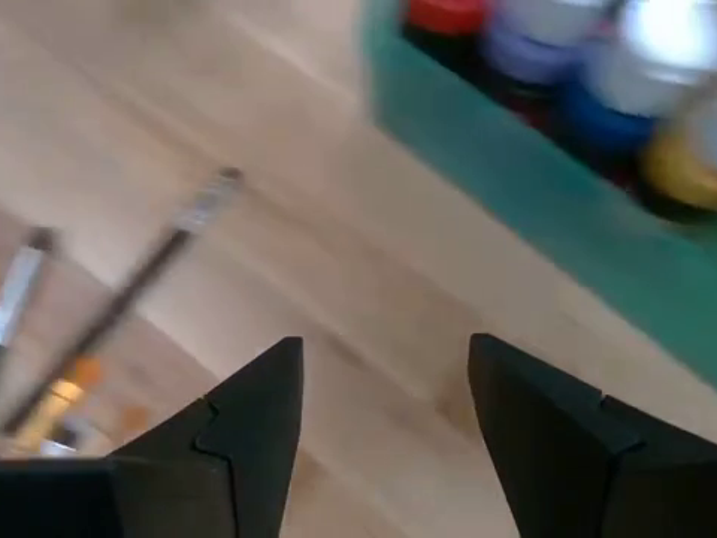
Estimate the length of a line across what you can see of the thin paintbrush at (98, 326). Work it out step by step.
Actual size ≈ 14.2 cm
Endpoints: (6, 432), (236, 169)
Size in pixels = sqrt((236 - 6)^2 + (432 - 169)^2) = 349 px
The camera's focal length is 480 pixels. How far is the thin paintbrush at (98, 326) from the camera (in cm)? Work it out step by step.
Depth = focal length * actual size / size in pixels = 480 * 14.2 / 349 = 19.5 cm
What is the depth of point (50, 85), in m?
0.228
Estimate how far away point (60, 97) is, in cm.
22.6
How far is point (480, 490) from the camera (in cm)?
19.1
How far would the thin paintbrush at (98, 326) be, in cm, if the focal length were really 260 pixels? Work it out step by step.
Depth = focal length * actual size / size in pixels = 260 * 14.2 / 349 = 10.6 cm
